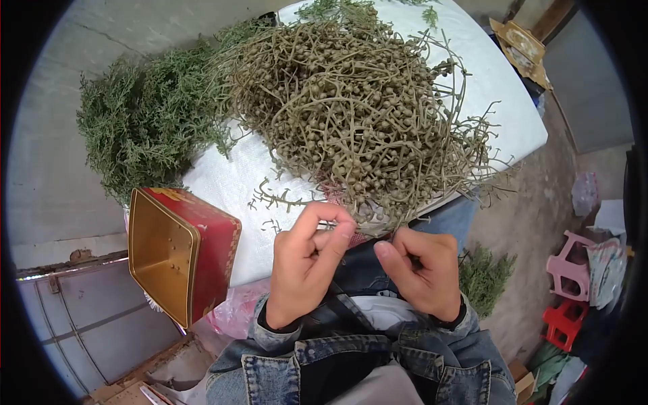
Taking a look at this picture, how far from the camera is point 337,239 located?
186mm

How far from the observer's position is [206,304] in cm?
27.8

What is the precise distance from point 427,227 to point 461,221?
11.2 centimetres

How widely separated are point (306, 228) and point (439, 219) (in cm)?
42.2

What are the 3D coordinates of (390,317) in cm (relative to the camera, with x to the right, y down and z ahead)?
(13.5, 24.1, 35.6)

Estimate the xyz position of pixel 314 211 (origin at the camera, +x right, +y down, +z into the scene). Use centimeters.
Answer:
(-0.8, 1.2, 18.9)

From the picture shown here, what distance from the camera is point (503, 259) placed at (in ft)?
2.764

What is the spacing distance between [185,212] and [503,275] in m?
1.432

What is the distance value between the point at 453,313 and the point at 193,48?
2.191 ft

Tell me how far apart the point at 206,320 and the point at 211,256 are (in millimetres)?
957

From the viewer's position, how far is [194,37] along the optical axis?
28.1cm

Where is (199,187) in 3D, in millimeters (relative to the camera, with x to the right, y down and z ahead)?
(-242, -21, 354)

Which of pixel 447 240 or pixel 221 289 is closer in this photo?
pixel 447 240

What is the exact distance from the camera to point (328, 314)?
379 mm

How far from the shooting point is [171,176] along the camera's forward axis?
13.41 inches

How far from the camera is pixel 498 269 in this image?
83.9cm

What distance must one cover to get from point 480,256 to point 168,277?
4.406ft

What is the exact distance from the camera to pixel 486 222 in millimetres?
871

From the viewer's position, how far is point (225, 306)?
76.3 centimetres
